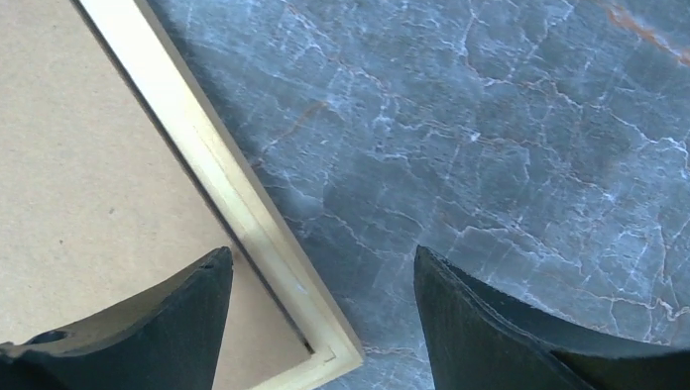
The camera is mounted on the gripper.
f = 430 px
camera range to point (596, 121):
17.0 centimeters.
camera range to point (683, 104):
17.0 centimeters.
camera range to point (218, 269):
12.6 centimeters.
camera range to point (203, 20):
15.1 centimeters.
